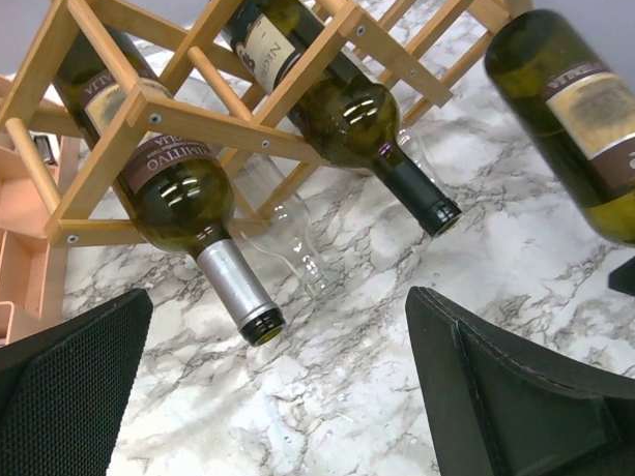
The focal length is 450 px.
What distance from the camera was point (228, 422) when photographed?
39.2cm

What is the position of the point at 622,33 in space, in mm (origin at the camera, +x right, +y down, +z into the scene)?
(411, -276, 618)

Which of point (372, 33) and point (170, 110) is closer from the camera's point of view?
point (170, 110)

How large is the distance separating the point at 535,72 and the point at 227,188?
0.26 meters

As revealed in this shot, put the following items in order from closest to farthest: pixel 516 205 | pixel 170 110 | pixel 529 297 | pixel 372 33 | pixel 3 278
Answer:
pixel 170 110 < pixel 372 33 < pixel 3 278 < pixel 529 297 < pixel 516 205

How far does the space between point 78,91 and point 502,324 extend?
0.44m

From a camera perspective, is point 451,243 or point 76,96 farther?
point 451,243

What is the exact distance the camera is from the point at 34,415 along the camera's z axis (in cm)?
8.0

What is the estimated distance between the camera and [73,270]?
0.44 m

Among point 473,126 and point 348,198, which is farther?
point 473,126

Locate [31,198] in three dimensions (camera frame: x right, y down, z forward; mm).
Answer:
(-289, -40, 438)

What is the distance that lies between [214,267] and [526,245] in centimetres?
37.5

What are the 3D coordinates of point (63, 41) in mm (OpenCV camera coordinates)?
(-173, -134, 298)

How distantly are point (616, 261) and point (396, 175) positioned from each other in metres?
0.34

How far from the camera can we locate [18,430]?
7.5 centimetres

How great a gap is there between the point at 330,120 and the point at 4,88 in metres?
0.35

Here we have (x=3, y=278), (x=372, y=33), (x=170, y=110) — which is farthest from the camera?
(x=3, y=278)

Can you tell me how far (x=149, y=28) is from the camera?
342 millimetres

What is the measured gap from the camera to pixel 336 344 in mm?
436

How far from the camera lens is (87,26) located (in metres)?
0.27

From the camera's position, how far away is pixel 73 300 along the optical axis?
424 mm

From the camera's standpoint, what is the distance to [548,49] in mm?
362

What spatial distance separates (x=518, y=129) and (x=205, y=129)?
457 mm
